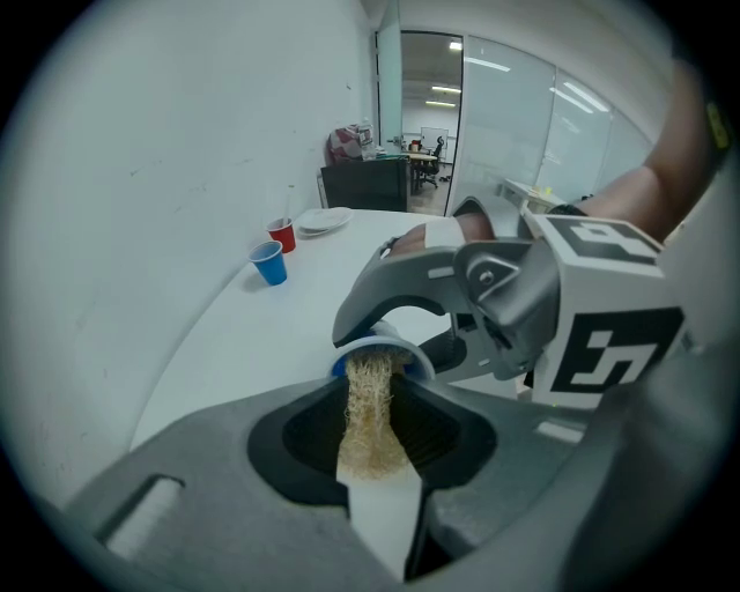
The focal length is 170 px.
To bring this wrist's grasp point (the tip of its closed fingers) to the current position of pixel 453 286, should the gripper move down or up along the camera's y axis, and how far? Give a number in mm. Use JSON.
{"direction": "up", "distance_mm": 56}

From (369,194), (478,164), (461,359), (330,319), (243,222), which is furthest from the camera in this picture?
(478,164)

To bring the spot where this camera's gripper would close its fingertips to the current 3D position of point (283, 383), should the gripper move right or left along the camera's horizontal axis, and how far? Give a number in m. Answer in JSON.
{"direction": "left", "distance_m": 0.134}

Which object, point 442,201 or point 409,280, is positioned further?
point 442,201

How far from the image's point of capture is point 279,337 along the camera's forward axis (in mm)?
272

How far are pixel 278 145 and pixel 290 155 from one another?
0.255 feet

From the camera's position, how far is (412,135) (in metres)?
3.42

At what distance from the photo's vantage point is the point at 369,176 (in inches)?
26.64

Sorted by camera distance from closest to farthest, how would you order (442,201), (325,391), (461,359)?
(325,391)
(461,359)
(442,201)

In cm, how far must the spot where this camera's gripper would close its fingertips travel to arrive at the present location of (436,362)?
4.7

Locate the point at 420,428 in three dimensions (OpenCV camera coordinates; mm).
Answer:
(23, 65, 70)

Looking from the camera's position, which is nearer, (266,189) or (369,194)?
(266,189)

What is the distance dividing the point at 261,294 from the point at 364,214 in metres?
0.44

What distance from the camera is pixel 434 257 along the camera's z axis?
3.08 inches

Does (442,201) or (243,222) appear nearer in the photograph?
(243,222)

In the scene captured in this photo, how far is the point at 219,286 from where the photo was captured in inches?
13.90

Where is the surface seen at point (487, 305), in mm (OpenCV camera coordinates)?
(49, 6, 66)

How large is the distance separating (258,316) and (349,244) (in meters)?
0.28

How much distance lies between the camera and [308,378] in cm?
22.6

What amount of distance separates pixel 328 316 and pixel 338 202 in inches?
27.10

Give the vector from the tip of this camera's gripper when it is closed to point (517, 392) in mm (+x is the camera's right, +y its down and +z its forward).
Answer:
(204, 93, 80)

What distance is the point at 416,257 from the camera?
8.1 cm

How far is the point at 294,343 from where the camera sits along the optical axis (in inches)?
10.39

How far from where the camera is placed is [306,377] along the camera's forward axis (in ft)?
0.74

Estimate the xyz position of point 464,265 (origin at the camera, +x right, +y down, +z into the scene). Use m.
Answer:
(0.041, -0.012, 0.071)

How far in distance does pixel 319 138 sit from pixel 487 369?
1.00 m

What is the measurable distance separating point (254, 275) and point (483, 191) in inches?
103.09
